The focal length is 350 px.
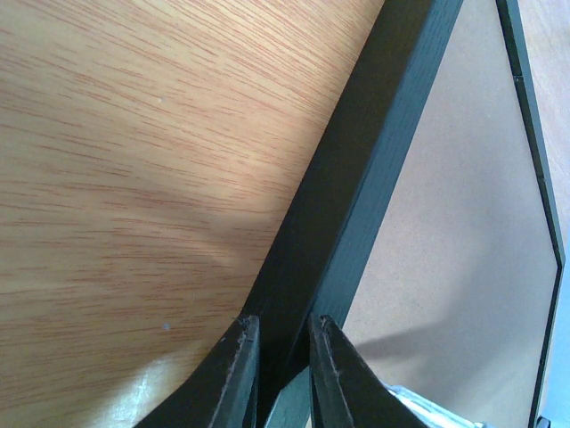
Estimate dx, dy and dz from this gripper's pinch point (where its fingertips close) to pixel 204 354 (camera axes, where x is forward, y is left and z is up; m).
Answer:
(0.007, 0.023, -0.008)

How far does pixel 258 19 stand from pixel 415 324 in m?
0.154

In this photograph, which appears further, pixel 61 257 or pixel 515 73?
pixel 515 73

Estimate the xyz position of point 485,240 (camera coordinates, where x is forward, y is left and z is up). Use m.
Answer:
(0.238, -0.140, -0.020)

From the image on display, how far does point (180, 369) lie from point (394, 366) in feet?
0.360

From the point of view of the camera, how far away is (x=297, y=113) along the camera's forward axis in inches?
4.69

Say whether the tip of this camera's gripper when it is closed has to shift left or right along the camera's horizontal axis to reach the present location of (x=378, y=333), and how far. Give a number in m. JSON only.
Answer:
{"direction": "right", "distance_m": 0.041}

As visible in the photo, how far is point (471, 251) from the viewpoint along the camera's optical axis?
0.220 m

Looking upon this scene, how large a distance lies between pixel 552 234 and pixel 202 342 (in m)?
0.430

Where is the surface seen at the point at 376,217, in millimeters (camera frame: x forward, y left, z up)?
(114, -31, -2)

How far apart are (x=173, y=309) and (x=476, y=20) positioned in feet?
0.699

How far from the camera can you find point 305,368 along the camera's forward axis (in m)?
0.098

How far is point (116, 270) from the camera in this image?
0.082m

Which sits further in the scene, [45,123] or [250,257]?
[250,257]

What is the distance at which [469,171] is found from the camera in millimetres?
204

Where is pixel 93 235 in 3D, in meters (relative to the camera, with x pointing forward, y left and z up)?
(0.078, 0.043, -0.006)

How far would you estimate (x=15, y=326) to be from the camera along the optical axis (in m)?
0.070

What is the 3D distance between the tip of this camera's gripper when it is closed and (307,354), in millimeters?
9

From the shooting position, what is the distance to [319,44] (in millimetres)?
123

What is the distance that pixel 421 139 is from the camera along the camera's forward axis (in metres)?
0.161

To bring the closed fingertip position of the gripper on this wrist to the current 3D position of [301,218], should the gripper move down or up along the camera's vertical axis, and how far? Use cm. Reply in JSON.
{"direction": "up", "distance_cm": 3.1}

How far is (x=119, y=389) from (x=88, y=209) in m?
0.045

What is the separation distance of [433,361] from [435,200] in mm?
93

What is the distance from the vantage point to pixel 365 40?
0.463 ft

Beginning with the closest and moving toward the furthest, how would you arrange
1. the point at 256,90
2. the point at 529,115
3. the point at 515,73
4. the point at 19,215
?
the point at 19,215 < the point at 256,90 < the point at 515,73 < the point at 529,115

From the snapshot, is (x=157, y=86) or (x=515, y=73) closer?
(x=157, y=86)

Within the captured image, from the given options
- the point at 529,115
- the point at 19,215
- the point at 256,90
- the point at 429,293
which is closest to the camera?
the point at 19,215
